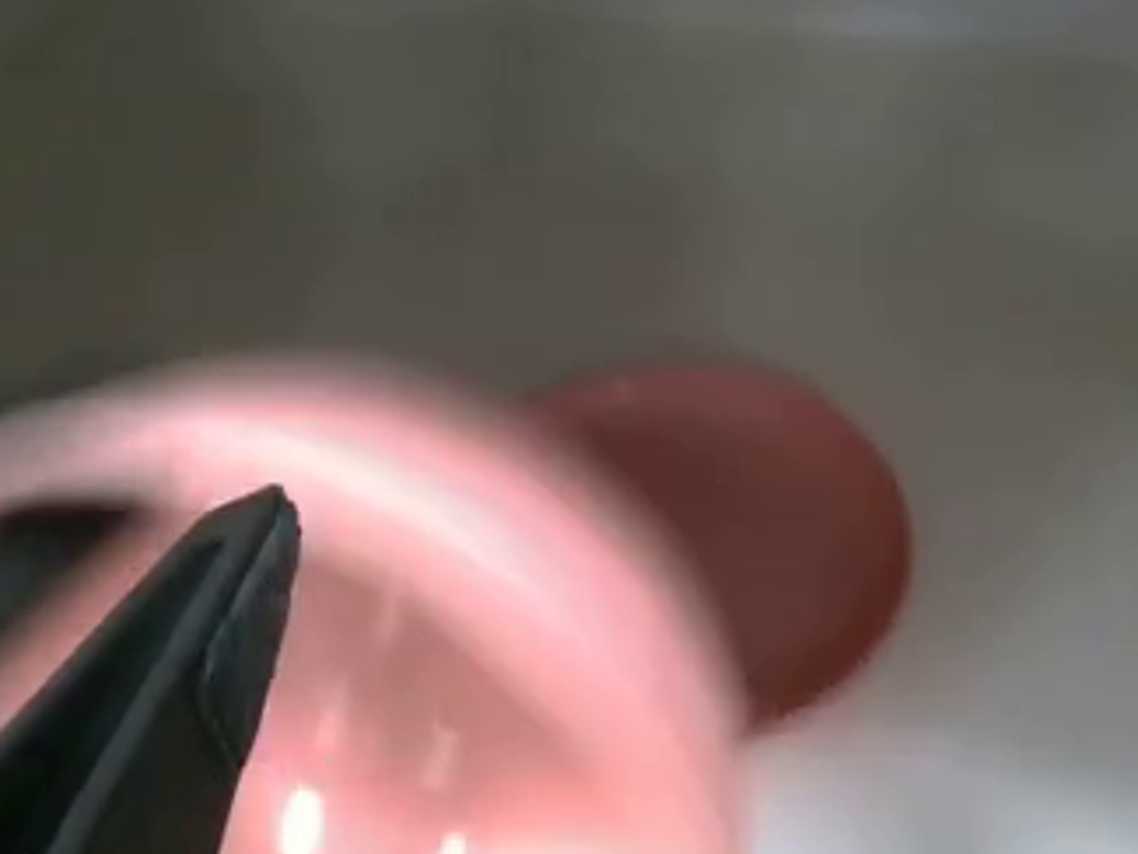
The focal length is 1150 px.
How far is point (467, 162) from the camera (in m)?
0.505
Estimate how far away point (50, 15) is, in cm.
60.7
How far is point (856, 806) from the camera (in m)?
0.318
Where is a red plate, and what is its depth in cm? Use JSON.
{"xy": [789, 523], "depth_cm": 36.3}
